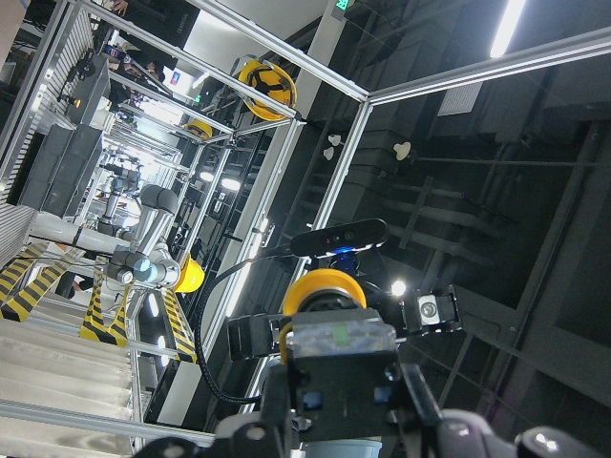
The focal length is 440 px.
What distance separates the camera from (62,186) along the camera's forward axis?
1723 mm

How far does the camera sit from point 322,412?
133 mm

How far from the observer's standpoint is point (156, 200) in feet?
7.79

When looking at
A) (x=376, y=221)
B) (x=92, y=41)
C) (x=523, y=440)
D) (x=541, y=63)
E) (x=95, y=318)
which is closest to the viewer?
(x=523, y=440)

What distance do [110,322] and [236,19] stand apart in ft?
4.64

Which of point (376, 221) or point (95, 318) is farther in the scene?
point (95, 318)

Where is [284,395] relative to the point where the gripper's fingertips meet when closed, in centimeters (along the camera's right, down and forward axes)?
(-2.0, -0.7, -2.5)

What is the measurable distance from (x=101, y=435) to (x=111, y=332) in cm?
73.6

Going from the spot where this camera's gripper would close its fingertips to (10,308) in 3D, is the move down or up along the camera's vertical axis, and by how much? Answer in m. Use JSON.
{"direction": "down", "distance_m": 0.219}

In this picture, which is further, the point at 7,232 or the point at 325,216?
the point at 7,232

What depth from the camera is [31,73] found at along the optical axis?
4.881 ft

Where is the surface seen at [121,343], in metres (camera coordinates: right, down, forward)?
(-0.753, 0.458, 1.789)

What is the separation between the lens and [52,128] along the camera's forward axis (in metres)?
1.68

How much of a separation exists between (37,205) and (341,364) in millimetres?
1881

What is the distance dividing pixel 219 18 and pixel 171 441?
1294 mm

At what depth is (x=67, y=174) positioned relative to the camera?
172.4cm

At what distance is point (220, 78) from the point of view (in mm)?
1666

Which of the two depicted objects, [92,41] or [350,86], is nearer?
[350,86]

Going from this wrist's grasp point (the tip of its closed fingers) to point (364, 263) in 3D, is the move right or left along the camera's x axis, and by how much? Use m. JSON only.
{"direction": "right", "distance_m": 0.037}

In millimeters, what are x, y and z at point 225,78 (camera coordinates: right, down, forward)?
(-309, -571, 1663)

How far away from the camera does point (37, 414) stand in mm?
1124

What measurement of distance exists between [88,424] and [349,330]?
131.9cm

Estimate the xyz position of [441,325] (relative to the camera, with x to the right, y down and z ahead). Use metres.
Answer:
(0.078, 0.056, 0.260)

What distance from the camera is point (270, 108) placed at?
178.1cm

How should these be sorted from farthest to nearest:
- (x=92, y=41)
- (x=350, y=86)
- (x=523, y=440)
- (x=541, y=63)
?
(x=92, y=41) → (x=350, y=86) → (x=541, y=63) → (x=523, y=440)

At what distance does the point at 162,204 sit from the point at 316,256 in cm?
215.4

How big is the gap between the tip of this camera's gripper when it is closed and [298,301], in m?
0.05
